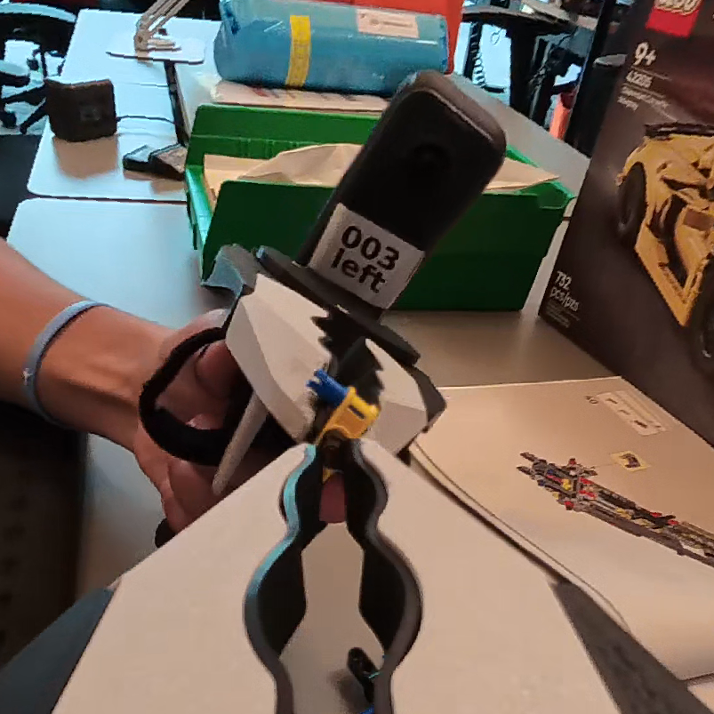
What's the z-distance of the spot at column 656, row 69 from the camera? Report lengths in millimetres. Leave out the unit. 553
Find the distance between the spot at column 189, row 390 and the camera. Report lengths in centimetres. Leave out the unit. 24
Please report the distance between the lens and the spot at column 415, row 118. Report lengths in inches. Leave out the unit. 11
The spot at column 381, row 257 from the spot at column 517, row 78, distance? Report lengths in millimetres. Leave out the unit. 1584
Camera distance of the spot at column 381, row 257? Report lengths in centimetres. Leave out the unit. 30
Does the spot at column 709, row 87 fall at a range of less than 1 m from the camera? Yes
